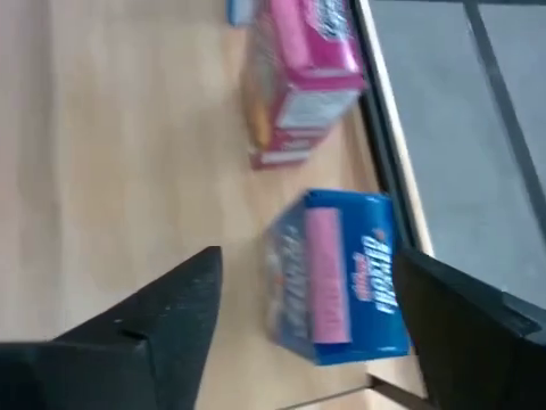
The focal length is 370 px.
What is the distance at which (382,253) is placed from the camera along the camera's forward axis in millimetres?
157

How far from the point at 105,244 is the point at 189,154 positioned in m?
0.09

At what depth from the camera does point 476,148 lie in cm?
140.1

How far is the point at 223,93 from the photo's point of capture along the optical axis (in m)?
0.30

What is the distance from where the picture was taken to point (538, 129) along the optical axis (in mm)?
1490

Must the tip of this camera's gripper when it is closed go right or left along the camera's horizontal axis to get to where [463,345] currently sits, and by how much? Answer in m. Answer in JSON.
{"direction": "right", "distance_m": 0.024}

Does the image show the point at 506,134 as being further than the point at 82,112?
Yes

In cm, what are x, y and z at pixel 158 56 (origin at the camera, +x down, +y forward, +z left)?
(-11.9, 29.8, 9.2)

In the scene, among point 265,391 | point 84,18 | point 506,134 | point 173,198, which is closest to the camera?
point 265,391

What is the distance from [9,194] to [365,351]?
293 millimetres

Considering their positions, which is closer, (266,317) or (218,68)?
(266,317)

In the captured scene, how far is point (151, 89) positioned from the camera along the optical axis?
0.29 metres

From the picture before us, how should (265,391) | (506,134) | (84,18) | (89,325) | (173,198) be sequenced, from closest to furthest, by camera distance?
(89,325), (265,391), (173,198), (84,18), (506,134)

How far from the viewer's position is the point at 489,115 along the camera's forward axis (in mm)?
1455

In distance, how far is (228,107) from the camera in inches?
11.73

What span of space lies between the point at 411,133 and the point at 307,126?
1.26 m

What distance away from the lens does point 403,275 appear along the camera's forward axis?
97 mm

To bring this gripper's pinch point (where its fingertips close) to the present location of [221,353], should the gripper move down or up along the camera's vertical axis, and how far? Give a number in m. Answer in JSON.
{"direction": "down", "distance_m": 0.083}

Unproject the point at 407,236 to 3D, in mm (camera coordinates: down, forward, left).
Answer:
(28, 333, -122)

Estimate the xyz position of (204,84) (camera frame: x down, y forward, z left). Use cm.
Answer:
(-9.7, 29.9, 5.5)

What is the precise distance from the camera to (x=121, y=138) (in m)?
0.28

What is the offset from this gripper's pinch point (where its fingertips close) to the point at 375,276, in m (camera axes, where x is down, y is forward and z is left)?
(0.012, 0.046, -0.030)

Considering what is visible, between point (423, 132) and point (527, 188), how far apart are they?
47.0 centimetres

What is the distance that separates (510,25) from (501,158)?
0.67 meters

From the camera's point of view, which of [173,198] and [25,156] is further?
[25,156]

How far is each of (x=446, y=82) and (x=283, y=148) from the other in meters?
1.46

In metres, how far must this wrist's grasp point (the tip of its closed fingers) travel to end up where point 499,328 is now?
0.05
